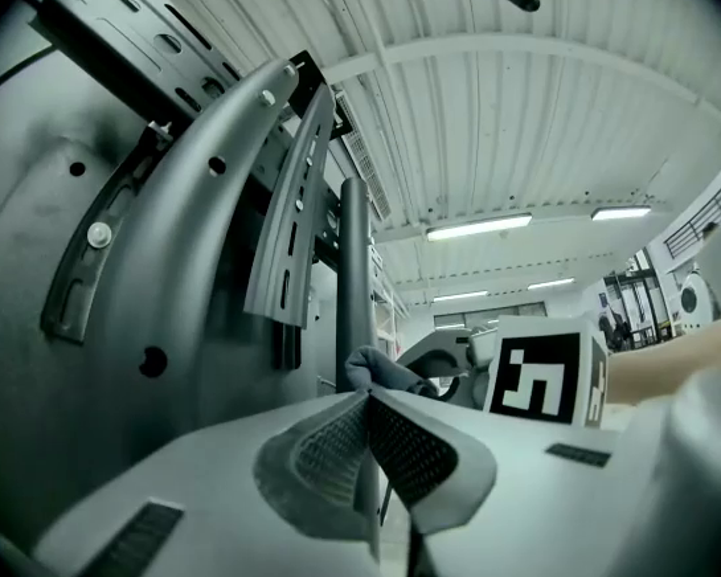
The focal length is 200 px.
1. whats closer to the camera the point at (x=401, y=399) or the point at (x=303, y=177)
the point at (x=401, y=399)
2. Any pole in view? Write 1 for yes and 0 for no.
1
3. What's the distance from my viewpoint to the point at (x=185, y=241)?
approx. 6.3 cm
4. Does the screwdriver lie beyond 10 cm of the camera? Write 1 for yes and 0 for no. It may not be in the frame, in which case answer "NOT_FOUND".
NOT_FOUND
5. Does this frame include the cloth? Write 1 for yes and 0 for no.
1
